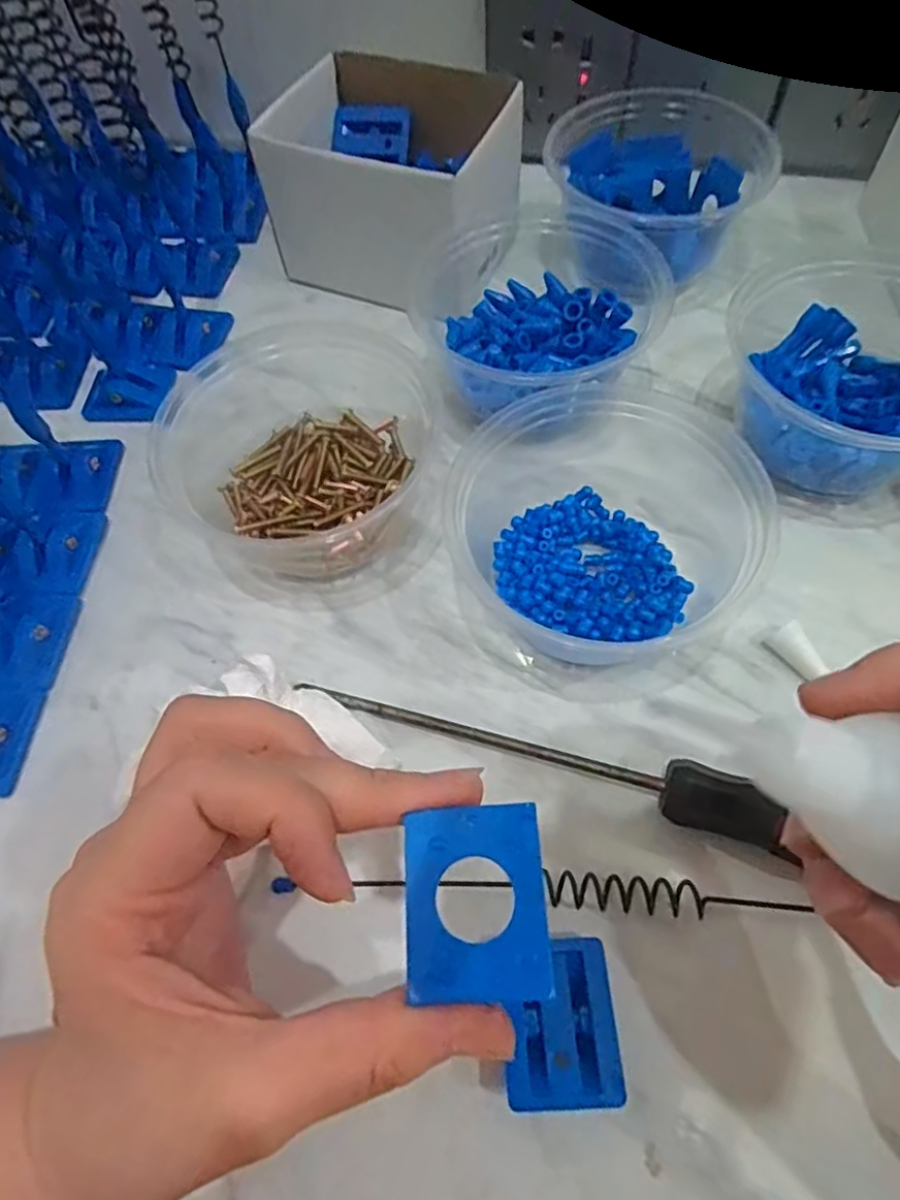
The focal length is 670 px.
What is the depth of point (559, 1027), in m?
0.202
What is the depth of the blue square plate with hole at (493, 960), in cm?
15.2
